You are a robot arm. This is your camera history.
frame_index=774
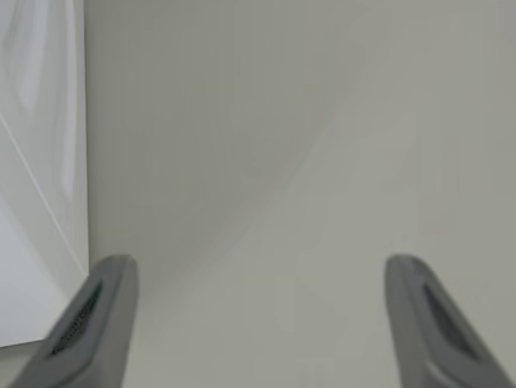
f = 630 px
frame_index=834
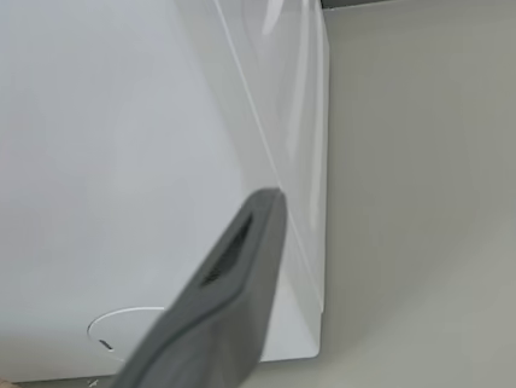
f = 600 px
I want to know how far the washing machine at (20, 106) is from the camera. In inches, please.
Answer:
Approximately 12.5 inches
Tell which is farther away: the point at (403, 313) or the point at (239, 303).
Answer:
The point at (403, 313)
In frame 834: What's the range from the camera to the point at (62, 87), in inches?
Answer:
Approximately 12.1 inches
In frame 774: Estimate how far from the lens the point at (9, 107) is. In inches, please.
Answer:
Approximately 15.6 inches
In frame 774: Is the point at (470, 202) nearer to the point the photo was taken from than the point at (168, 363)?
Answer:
No
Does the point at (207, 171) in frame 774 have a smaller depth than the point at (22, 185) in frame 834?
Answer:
No
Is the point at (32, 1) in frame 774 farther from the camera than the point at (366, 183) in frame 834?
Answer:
No
